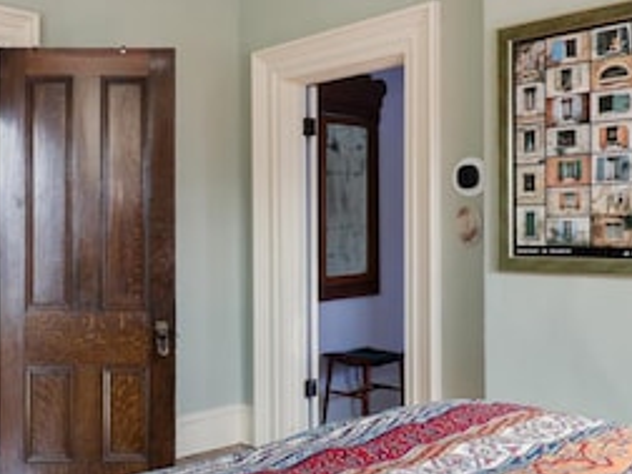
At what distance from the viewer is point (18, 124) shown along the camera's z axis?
2871 millimetres

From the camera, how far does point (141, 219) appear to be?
3.02 meters

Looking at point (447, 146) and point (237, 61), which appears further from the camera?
point (237, 61)

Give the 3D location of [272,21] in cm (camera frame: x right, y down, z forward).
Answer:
(-25, -113, 391)

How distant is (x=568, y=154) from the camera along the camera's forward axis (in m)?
2.73

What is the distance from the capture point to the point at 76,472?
294 centimetres

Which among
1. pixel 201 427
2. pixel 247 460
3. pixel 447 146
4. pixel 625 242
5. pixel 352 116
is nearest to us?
pixel 247 460

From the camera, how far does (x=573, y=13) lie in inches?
107

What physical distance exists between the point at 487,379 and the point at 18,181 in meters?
2.00

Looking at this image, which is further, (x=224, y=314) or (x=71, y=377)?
(x=224, y=314)

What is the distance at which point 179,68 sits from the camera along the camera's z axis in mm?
3765

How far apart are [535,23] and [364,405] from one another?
8.19 feet

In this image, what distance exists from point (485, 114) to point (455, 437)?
1.71 m

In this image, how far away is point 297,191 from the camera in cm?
393

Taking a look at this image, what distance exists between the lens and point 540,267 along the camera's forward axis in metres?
2.79

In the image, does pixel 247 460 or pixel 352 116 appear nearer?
pixel 247 460

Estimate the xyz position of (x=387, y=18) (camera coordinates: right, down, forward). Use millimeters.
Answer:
(285, -960, 3384)

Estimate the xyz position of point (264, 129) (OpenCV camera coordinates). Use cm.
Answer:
(-29, -57, 389)

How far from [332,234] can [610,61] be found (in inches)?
84.9

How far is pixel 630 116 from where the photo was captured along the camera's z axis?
2619mm

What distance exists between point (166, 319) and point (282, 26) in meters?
1.72

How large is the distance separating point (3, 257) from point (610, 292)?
226 centimetres

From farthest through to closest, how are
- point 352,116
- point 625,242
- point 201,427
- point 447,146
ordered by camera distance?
1. point 352,116
2. point 201,427
3. point 447,146
4. point 625,242
